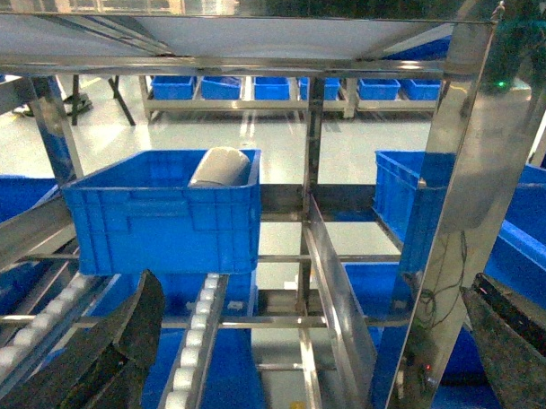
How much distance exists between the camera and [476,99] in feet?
0.558

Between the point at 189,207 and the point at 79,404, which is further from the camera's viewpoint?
the point at 189,207

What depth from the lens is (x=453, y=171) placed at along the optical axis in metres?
0.189

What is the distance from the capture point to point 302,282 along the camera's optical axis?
48.02 inches

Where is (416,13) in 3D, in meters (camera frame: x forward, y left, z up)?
(0.152, -0.061, 0.081)

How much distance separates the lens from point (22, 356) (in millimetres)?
490

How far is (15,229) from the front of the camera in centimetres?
81.6

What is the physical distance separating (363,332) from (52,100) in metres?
0.896

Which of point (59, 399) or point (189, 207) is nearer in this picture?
point (59, 399)

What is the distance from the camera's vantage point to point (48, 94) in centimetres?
90.5

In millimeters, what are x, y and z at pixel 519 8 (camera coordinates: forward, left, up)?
(150, -105, 84)

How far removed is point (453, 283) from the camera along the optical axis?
0.741 ft

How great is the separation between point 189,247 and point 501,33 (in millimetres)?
563

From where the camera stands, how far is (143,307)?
88 mm

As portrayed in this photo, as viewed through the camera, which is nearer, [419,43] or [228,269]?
[419,43]

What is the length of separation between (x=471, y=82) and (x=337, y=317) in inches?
18.60

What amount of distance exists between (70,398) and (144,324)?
23 mm

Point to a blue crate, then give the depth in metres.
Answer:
(162,212), 0.612 metres
